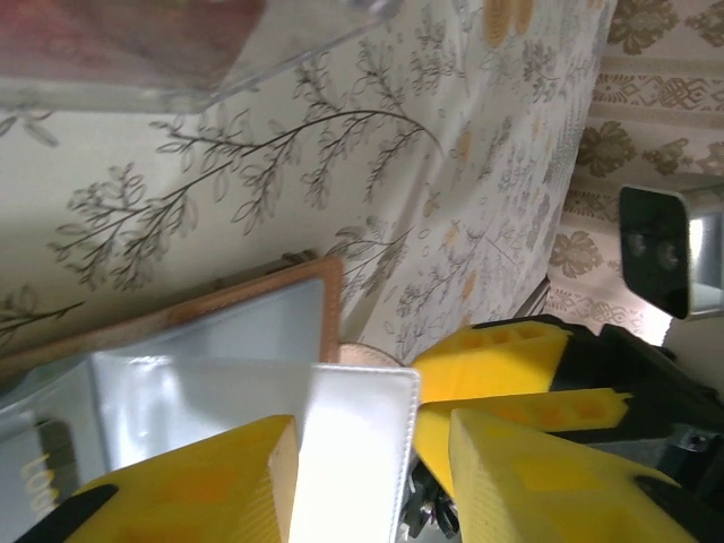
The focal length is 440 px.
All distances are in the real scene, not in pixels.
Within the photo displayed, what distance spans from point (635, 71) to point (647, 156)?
0.099 m

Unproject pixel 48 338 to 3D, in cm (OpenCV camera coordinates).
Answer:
(-5.8, 1.2, 8.0)

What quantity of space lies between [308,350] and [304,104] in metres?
0.077

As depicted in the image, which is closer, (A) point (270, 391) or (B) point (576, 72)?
(A) point (270, 391)

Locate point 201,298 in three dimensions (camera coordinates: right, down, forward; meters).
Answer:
(-0.039, 0.006, 0.104)

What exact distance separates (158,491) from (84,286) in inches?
1.66

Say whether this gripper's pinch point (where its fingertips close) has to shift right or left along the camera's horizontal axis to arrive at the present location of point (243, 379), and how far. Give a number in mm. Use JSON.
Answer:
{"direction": "left", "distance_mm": 28}

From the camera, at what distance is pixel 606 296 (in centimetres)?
59.3

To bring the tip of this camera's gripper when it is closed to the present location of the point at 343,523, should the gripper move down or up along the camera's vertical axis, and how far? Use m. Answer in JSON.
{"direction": "down", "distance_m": 0.027}

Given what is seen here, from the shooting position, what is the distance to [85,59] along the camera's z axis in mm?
72

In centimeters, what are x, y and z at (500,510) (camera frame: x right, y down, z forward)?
(1.9, 3.3, 6.0)

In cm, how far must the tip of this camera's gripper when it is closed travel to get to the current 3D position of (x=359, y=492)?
2.2

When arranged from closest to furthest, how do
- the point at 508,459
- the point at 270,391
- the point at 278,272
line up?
1. the point at 508,459
2. the point at 270,391
3. the point at 278,272

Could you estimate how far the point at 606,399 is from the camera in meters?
0.132

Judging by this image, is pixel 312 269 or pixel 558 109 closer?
pixel 312 269

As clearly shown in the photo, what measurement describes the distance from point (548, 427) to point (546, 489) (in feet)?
0.195

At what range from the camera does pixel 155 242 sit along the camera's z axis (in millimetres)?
93

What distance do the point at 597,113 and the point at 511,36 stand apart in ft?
1.243

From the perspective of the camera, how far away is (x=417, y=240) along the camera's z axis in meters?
0.206

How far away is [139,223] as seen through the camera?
8.9 centimetres

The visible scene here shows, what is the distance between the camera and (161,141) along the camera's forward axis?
8.8cm

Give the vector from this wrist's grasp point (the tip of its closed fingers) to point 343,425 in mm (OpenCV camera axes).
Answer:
(-7, 1, 6)

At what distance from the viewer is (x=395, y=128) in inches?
6.32

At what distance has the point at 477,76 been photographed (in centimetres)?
21.0

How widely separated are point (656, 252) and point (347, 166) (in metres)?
0.111

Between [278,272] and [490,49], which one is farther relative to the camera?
[490,49]

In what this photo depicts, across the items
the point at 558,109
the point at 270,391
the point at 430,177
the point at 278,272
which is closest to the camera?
the point at 270,391
